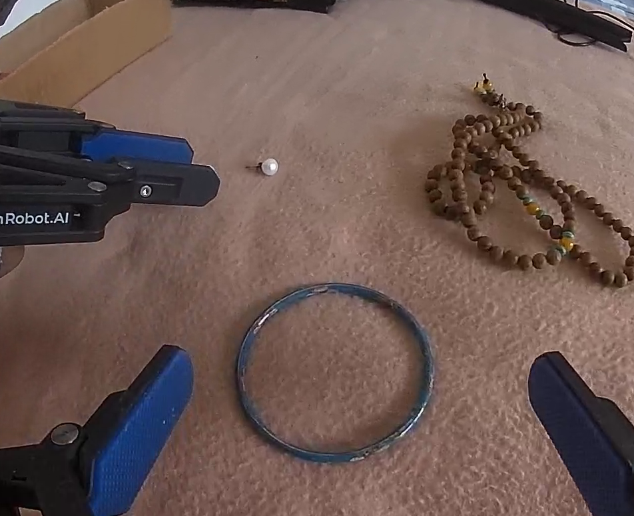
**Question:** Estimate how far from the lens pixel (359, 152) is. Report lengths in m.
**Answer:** 0.21 meters

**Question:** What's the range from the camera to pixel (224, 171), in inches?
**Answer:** 8 inches

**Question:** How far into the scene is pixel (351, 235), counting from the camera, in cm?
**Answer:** 18 centimeters

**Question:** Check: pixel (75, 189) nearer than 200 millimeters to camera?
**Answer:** Yes

